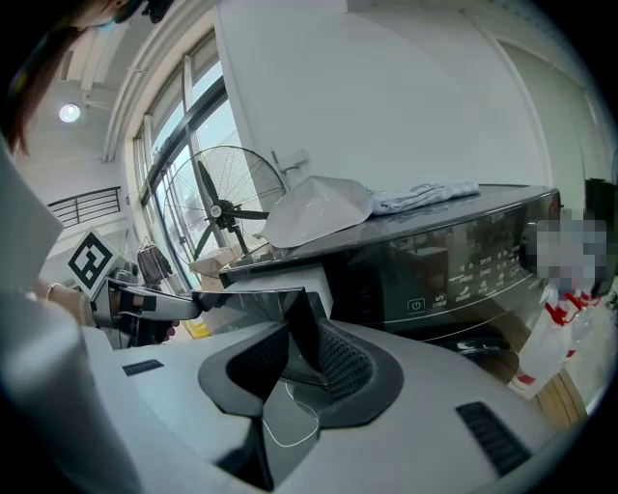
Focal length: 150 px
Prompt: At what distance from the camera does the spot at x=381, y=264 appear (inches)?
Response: 5.0 inches

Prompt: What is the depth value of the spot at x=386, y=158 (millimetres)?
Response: 656 millimetres

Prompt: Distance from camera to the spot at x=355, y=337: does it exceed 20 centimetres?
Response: No

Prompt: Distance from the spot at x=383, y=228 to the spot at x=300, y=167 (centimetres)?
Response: 82.1 centimetres

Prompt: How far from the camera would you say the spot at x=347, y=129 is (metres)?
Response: 0.663 metres

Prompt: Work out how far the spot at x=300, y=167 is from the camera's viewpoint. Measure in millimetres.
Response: 811 millimetres

